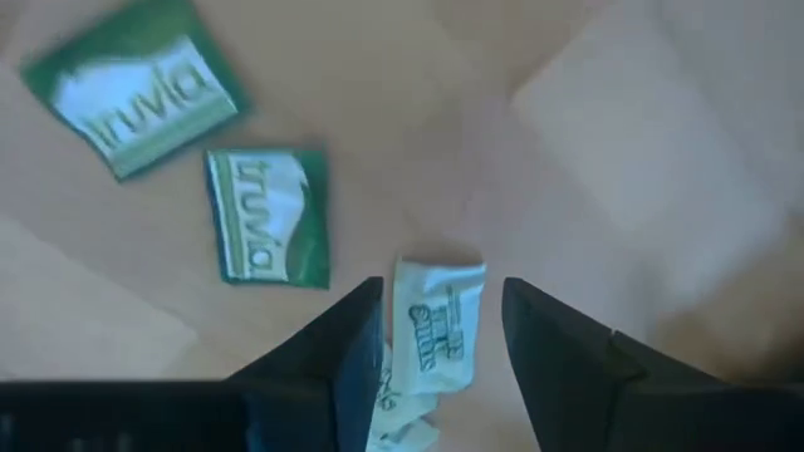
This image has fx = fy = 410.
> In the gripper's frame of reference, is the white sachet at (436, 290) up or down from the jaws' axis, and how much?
It's 2 centimeters down.
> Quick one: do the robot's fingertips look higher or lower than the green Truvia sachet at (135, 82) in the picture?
The robot's fingertips are lower in the picture.
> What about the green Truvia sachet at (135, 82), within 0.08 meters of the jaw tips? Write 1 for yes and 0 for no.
0
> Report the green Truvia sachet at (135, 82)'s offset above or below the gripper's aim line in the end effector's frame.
Go 5 centimeters up.
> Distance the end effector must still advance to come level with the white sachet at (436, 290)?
4 centimeters or so.
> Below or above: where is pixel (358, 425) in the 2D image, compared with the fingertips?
Pixel (358, 425) appears below the fingertips in the 2D image.
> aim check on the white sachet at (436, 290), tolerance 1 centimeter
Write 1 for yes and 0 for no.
0
